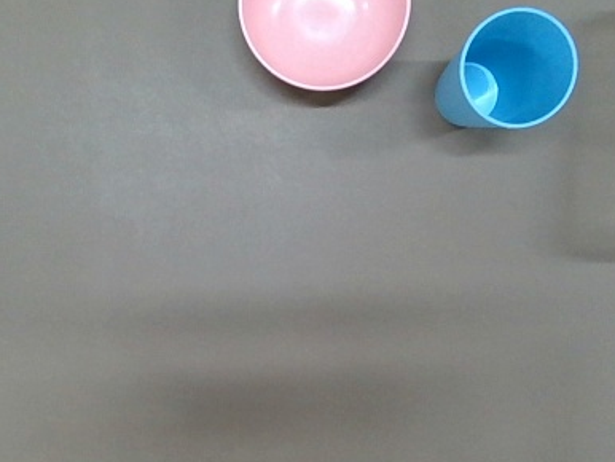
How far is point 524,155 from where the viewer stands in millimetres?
578

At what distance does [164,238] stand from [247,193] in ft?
0.278

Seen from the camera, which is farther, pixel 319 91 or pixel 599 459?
pixel 599 459

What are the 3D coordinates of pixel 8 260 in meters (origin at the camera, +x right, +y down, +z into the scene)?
(-0.273, 0.026, 0.534)

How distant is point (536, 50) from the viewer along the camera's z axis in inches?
19.83

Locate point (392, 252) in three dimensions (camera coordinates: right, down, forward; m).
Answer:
(0.075, 0.020, 0.569)

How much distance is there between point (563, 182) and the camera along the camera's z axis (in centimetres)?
58.2

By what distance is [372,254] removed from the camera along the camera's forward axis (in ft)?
1.861

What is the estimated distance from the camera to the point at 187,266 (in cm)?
55.1

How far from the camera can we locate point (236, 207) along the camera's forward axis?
553 mm

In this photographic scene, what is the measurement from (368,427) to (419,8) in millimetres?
378

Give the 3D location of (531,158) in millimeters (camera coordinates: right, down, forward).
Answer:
(196, -63, 579)

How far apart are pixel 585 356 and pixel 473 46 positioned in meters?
0.297

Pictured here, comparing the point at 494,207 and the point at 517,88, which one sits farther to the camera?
the point at 494,207

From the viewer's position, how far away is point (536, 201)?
581 mm

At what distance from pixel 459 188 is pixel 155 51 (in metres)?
0.296

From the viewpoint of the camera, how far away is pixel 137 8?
538 millimetres

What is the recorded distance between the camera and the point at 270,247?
1.830ft

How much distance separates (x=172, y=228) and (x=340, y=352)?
19.0cm

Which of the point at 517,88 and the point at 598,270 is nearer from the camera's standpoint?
the point at 517,88

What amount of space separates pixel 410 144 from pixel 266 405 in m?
0.270
